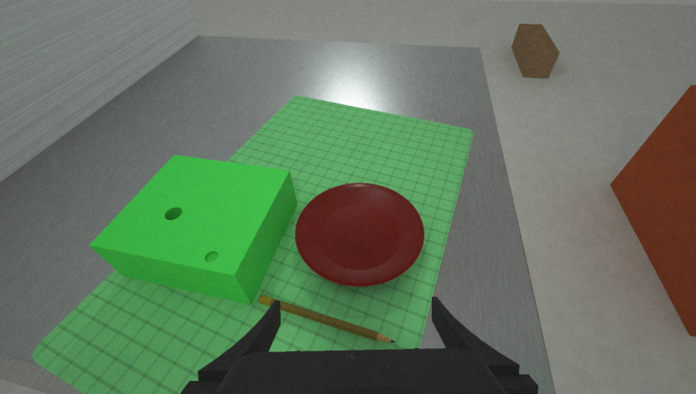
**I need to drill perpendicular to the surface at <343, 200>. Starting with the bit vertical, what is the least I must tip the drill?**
About 23°.

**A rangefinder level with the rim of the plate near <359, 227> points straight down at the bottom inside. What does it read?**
About 14 millimetres.

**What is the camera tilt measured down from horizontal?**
About 47°.

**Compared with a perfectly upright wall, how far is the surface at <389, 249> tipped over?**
About 90°.

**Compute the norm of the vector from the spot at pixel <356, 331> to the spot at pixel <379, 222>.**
About 140 millimetres.

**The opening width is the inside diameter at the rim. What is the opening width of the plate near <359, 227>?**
About 151 millimetres.

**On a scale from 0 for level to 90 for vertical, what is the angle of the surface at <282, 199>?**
About 90°.

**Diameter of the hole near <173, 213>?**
About 18 millimetres.

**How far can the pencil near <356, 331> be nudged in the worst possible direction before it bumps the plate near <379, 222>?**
About 33 millimetres.

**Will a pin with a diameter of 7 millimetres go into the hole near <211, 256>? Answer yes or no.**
Yes.

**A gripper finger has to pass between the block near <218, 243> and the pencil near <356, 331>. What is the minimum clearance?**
About 7 millimetres.

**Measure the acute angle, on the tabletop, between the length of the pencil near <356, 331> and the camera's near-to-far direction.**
About 70°.

